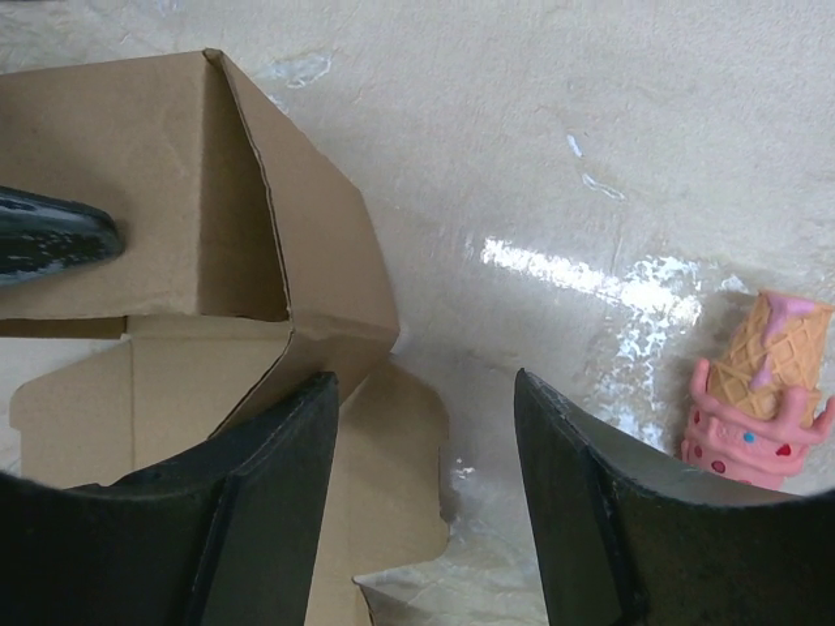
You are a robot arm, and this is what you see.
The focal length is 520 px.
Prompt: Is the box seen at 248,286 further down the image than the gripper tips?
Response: Nope

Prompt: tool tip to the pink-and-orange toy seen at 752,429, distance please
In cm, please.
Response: 9.9

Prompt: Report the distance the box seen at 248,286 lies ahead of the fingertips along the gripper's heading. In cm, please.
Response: 0.5

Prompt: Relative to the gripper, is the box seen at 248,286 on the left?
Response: Yep

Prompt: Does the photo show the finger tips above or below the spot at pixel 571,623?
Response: Above

